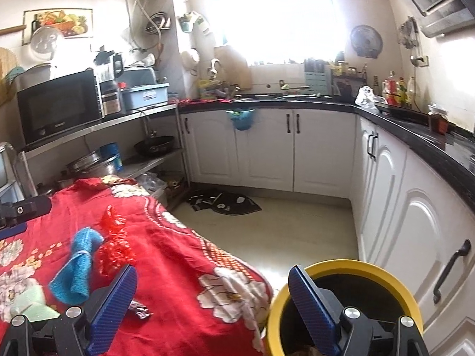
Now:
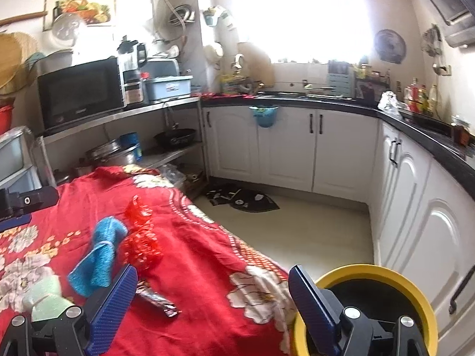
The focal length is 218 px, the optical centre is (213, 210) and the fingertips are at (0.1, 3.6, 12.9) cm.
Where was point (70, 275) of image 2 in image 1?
[51, 284]
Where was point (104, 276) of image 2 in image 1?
[82, 283]
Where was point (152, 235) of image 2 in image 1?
[124, 242]
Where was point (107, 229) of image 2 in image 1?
[83, 239]
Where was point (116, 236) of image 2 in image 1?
[93, 245]
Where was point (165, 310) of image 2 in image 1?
[138, 312]
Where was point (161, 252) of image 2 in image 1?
[134, 258]
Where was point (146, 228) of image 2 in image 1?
[120, 236]
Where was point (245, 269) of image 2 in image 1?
[213, 270]
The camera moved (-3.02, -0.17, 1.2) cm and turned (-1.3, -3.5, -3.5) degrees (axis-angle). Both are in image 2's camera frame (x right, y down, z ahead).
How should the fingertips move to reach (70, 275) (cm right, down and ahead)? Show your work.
In image 1: (51, 284)
Lens distortion: too large to triangulate
Depth ≈ 23.8 cm
Right of the camera ≈ -19.2 cm
Down from the camera ≈ 8.8 cm
From the fingertips = (right, down, depth) - fingertips = (-19.2, 8.8, 23.8) - (0.1, 3.6, 12.9) = (-19.3, 5.2, 10.9) cm
Would closing now pinch that exact spot? no
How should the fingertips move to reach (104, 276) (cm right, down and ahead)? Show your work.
In image 1: (82, 283)
Lens distortion: too large to triangulate
Depth ≈ 27.1 cm
Right of the camera ≈ -15.4 cm
Down from the camera ≈ 9.3 cm
From the fingertips = (right, down, depth) - fingertips = (-15.4, 9.3, 27.1) - (0.1, 3.6, 12.9) = (-15.5, 5.7, 14.2) cm
Would closing now pinch that exact spot? no
